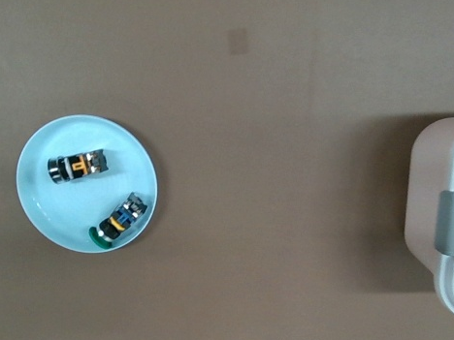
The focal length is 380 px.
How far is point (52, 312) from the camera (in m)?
0.558
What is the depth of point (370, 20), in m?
0.457
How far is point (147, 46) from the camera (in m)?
0.465
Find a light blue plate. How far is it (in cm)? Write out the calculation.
Pixel: (63, 209)
Opposite edges: (16, 184), (156, 184)
Size in the image = 156 - 16 = 140 px
True size ~ 18.3 cm
Depth = focal length * true size / size in the image = 380 * 18.3 / 140 = 49.7 cm
